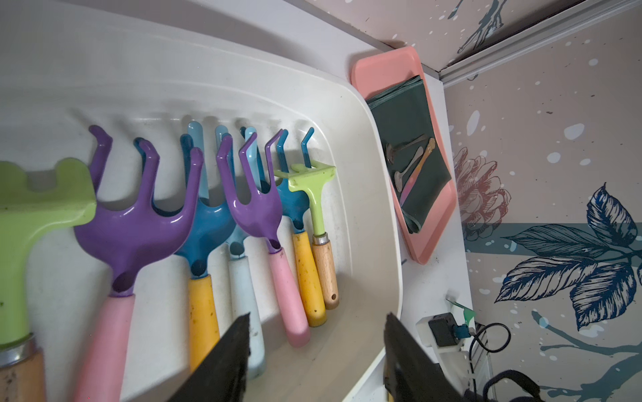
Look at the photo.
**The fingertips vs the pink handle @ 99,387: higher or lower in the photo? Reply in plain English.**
In the photo, the fingertips appear higher than the pink handle @ 99,387.

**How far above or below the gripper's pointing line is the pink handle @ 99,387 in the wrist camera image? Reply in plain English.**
0.07 m down relative to the gripper axis.

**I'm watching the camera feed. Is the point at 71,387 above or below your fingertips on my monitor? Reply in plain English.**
The point at 71,387 appears below the fingertips in the camera image.

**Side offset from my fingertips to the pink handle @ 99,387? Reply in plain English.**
My estimate is 0.14 m to the left.

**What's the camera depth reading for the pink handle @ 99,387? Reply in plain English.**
The camera is 0.14 m from the pink handle @ 99,387.

